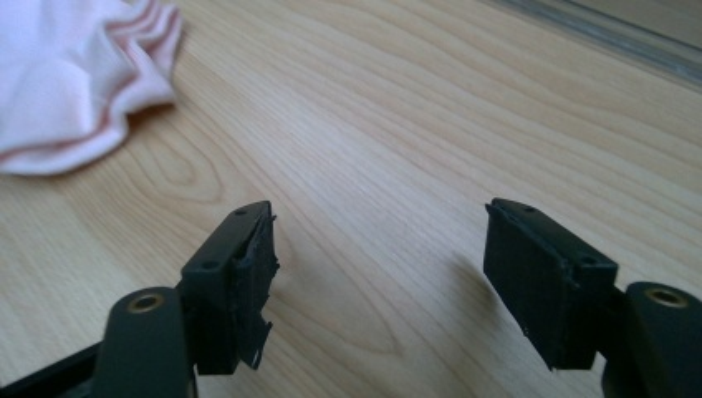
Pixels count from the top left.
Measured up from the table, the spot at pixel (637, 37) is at 0 mm.
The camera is 110 mm above the table.
